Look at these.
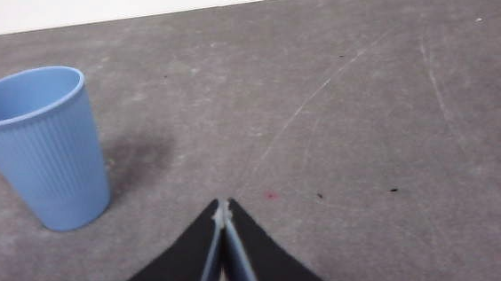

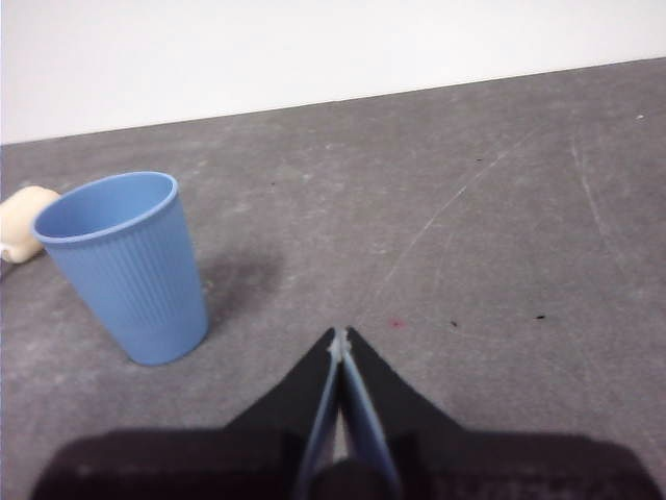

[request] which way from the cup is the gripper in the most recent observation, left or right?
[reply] Right.
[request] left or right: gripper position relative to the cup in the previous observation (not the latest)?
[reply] Right.
